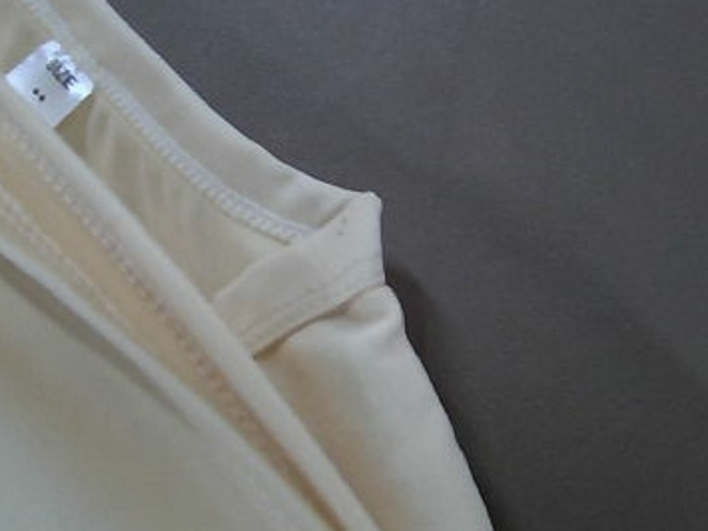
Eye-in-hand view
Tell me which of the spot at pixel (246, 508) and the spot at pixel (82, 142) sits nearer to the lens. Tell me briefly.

Pretty sure it's the spot at pixel (246, 508).

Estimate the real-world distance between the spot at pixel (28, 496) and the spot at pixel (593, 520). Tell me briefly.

Somewhere around 5.0 inches.

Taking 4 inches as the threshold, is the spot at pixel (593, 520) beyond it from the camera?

Yes.

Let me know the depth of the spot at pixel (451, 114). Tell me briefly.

That's 8.5 inches.

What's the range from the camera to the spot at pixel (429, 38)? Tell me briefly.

Approximately 8.7 inches.

